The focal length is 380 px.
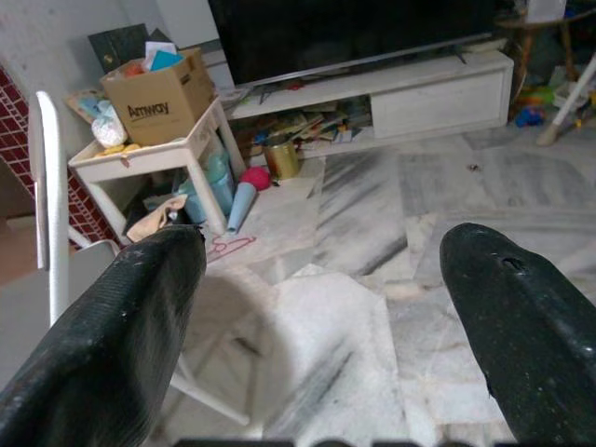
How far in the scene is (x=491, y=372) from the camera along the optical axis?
0.261 ft

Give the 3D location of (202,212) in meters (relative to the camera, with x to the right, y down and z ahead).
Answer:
(-0.380, -0.049, 1.495)

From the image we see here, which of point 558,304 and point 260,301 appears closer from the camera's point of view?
point 558,304

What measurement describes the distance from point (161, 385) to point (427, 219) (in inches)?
50.09

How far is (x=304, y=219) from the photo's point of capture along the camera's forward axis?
1421mm

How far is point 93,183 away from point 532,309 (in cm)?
153.8

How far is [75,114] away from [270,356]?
1174 millimetres

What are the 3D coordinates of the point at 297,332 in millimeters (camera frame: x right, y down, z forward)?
(-6, 290, 1032)

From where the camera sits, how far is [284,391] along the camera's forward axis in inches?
35.81

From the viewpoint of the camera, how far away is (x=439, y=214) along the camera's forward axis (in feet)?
4.156

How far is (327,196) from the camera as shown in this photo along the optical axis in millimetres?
1500

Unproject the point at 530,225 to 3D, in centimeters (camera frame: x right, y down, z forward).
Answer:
(69.2, 0.1, 113.9)

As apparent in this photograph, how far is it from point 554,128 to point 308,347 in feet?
4.057

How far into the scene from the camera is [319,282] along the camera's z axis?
3.789 feet

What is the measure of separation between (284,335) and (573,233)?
2.839 feet

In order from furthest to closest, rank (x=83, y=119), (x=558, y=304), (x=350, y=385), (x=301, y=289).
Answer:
(x=83, y=119) > (x=301, y=289) > (x=350, y=385) > (x=558, y=304)

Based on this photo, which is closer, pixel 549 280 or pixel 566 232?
pixel 549 280

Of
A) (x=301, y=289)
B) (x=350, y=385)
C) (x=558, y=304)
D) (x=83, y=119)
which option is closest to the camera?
(x=558, y=304)

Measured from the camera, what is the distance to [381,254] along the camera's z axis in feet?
3.897

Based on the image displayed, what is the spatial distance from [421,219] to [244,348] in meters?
0.699

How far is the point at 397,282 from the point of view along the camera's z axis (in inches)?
42.75

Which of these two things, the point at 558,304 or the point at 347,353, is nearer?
the point at 558,304

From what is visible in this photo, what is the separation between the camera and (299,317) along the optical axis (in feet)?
3.511
